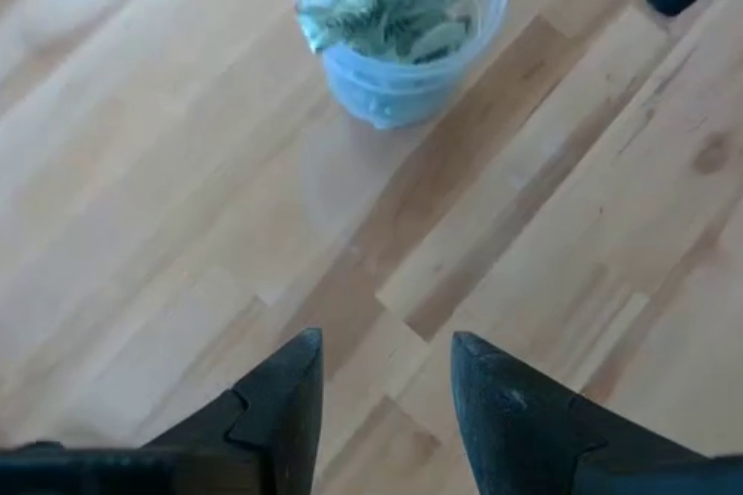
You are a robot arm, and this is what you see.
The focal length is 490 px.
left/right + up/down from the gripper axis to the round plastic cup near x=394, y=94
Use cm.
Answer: The gripper should go 1.3 centimetres right and 5.7 centimetres up.
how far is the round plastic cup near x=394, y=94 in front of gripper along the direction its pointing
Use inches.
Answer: Still 6.8 inches.
